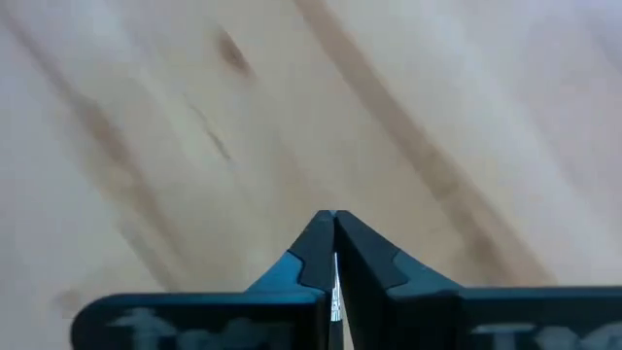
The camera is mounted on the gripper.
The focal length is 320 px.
the spot at <214, 32> distance to camera (centimeters) ... 14
spatial distance the spot at <415, 139> to the spot at <290, 77> (centimeters) ... 6
depth of the spot at <200, 131> (centimeters) ... 14
the spot at <214, 32>–the spot at <386, 125> distance (centimeters) ... 9
the spot at <415, 139> depth (from camera) (centimeters) ... 14
point-to-point distance the spot at <303, 49>–the spot at <17, 195> (centimeters) ... 14
